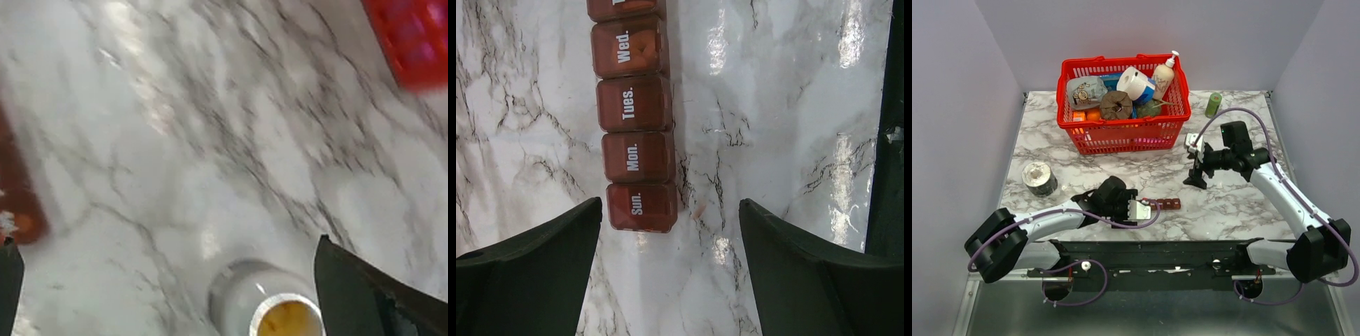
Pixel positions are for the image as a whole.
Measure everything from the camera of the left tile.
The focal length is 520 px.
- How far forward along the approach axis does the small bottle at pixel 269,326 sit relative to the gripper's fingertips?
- Estimated 2.9 cm.
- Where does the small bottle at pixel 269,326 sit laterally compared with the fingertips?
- 4.5 cm to the right to line up with the small bottle at pixel 269,326.
